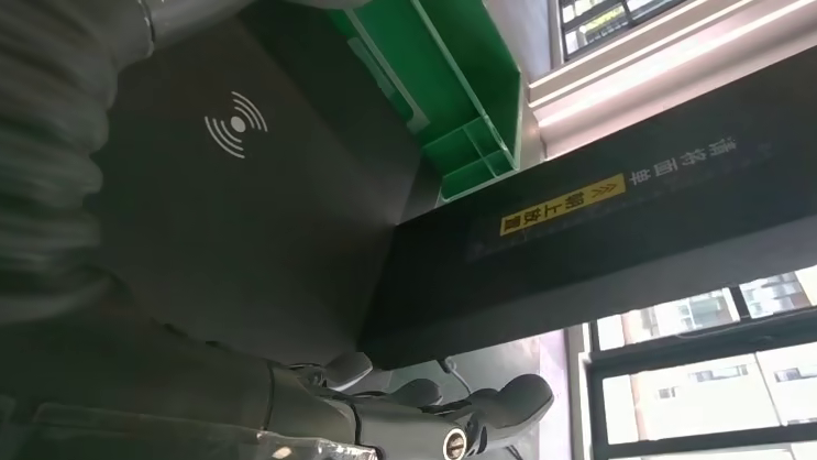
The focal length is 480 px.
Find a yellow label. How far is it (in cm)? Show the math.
Pixel: (608, 187)
Edges: (501, 227), (625, 182)
Size in the image = sqrt((625 - 501)^2 + (227 - 182)^2) = 132 px
Physical size ≈ 8.7 cm
Depth = focal length * physical size / size in the image = 480 * 8.7 / 132 = 31.6 cm
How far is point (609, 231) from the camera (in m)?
0.278
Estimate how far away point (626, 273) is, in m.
0.255
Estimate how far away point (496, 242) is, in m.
0.334
